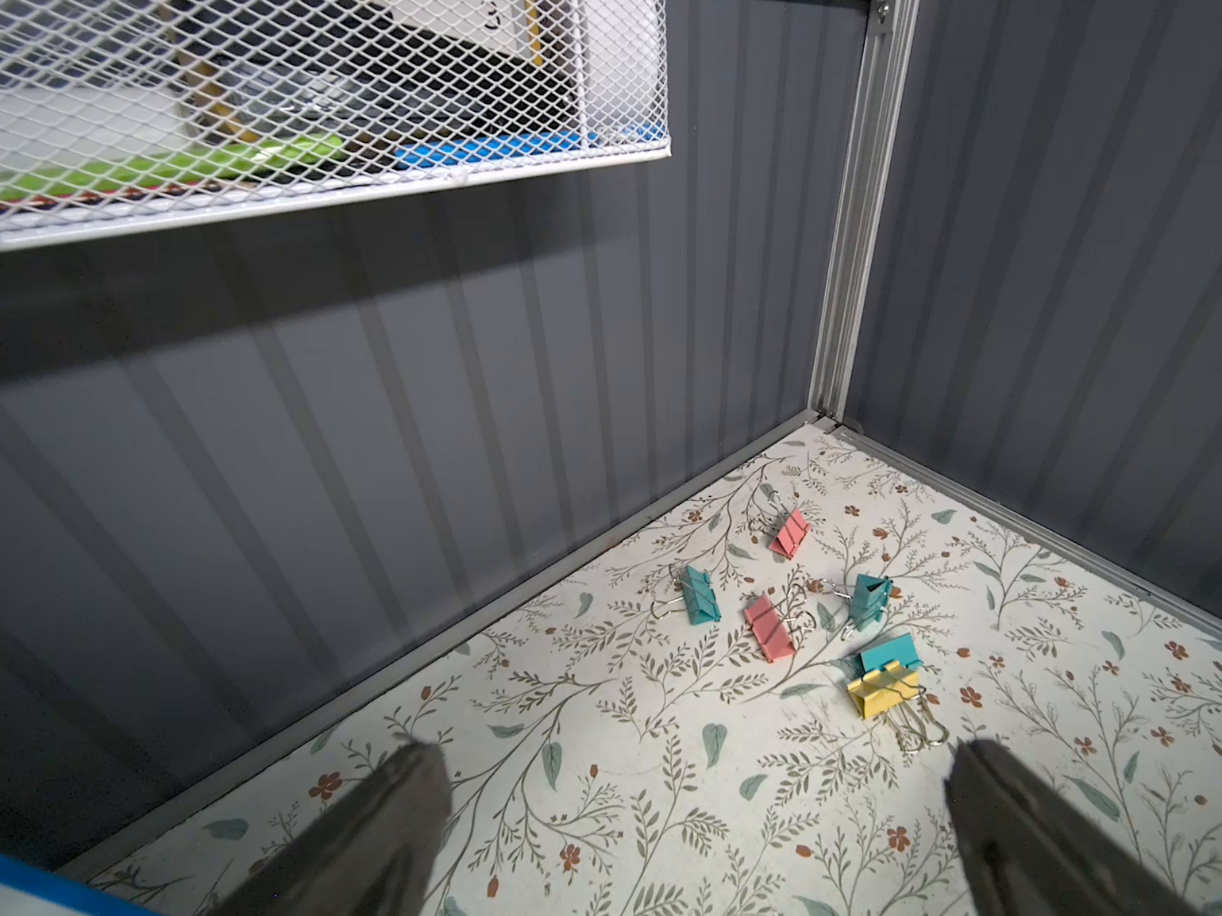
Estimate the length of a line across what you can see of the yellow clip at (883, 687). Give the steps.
True size ≈ 5.3 cm
Endpoints: (856, 702), (916, 671)
Apparent size = √((916 - 856)² + (702 - 671)²) = 68 px
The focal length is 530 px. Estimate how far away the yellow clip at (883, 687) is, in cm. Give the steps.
Distance = focal length · true size / apparent size = 530 · 5.3 / 68 = 41.3 cm
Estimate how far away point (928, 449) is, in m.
0.715
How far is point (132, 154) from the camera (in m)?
0.163
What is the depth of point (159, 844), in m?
0.345
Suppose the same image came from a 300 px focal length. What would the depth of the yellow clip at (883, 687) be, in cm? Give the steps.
Distance = focal length · true size / apparent size = 300 · 5.3 / 68 = 23.4 cm
